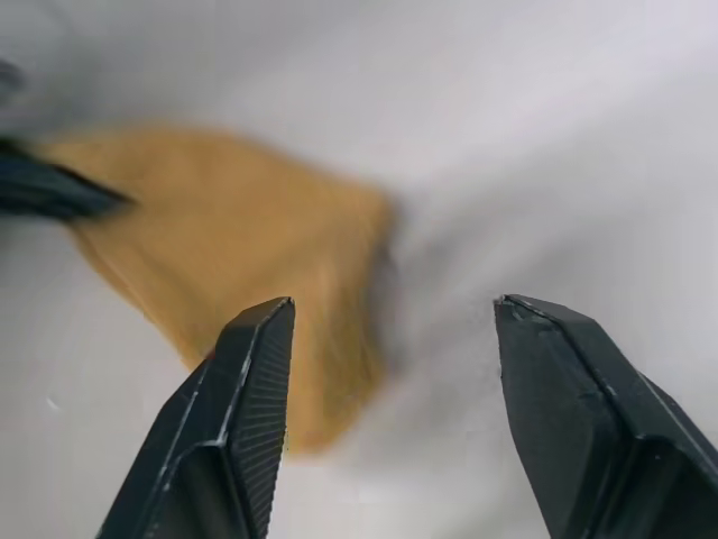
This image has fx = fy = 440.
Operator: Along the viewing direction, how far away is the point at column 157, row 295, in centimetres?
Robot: ~17.9 cm
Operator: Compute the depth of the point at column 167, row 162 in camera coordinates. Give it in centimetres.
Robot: ~20.3 cm
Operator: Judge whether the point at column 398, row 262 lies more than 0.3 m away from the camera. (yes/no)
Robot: no
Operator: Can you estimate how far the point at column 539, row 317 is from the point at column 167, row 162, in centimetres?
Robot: ~18.0 cm
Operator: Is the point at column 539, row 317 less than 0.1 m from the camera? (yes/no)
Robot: yes
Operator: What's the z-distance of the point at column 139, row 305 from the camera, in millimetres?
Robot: ~181 mm
